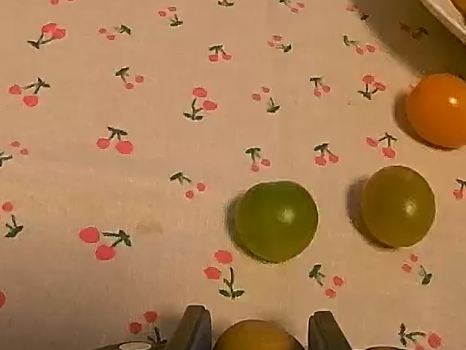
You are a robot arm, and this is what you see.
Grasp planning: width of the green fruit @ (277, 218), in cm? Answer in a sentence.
To fit around the green fruit @ (277, 218), the fingers should spread 2.8 cm.
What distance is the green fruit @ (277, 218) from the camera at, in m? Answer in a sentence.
The z-distance from the camera to the green fruit @ (277, 218) is 0.194 m.
